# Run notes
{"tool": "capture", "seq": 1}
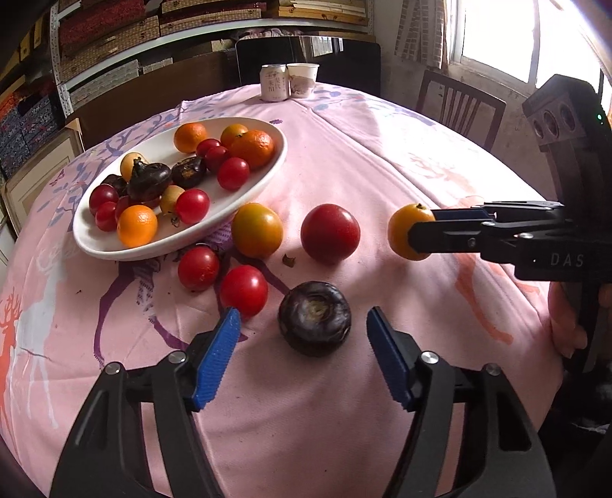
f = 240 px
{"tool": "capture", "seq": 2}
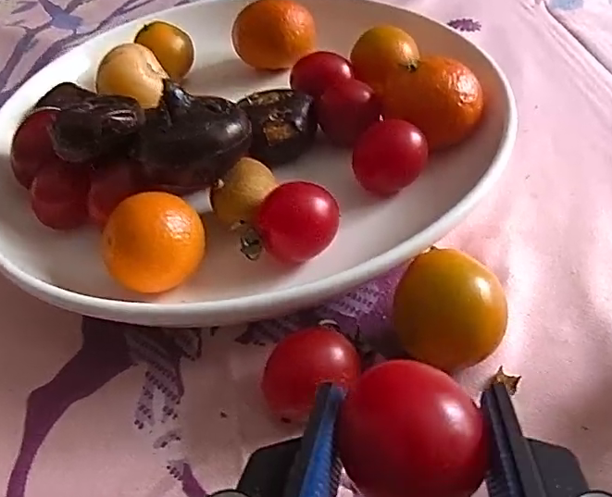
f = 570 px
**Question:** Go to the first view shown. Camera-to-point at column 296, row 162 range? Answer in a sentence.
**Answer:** From where the picture was taken, the point at column 296, row 162 is about 26.3 centimetres away.

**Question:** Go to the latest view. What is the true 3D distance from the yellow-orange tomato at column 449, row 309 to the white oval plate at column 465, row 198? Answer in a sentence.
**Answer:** The distance of the yellow-orange tomato at column 449, row 309 from the white oval plate at column 465, row 198 is about 4.4 centimetres.

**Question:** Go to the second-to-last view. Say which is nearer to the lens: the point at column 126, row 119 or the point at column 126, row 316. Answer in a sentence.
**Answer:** Depth-wise, of the point at column 126, row 119 and the point at column 126, row 316, the nearer is the point at column 126, row 316.

